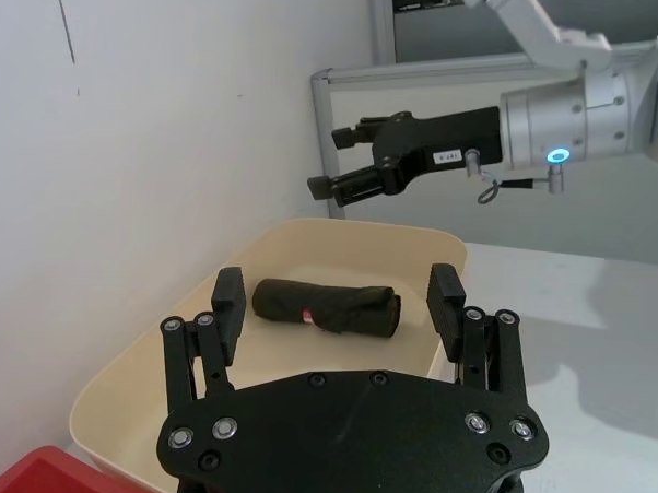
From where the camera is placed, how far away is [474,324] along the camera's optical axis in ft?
0.482

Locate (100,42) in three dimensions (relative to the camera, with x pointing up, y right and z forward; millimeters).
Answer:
(174, -195, 360)

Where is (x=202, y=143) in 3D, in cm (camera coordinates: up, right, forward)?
(11.8, -14.5, 49.2)

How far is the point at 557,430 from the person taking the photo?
38.3cm

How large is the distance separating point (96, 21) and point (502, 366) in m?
0.401

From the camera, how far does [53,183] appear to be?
35.8 cm

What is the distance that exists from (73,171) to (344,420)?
1.201 ft

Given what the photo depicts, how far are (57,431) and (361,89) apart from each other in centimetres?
55.3

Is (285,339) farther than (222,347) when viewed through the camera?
Yes

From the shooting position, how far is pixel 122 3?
1.211 ft

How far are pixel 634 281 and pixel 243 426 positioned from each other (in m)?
0.602

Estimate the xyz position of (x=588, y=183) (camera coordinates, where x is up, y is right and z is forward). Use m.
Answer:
(0.085, 0.349, 0.577)

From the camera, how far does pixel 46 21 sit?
1.051ft

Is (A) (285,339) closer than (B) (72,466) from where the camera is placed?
No

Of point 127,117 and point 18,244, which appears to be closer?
point 18,244

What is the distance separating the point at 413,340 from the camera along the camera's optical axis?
0.505 metres

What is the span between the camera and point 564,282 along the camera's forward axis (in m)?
0.559

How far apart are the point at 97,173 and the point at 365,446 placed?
1.258 feet

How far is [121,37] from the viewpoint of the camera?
0.376m

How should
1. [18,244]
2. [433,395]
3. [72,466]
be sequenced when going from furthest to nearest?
[18,244]
[72,466]
[433,395]

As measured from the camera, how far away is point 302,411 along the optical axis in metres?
0.107

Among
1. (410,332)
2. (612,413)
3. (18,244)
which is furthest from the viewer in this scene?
(410,332)

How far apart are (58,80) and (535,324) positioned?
53.3 cm
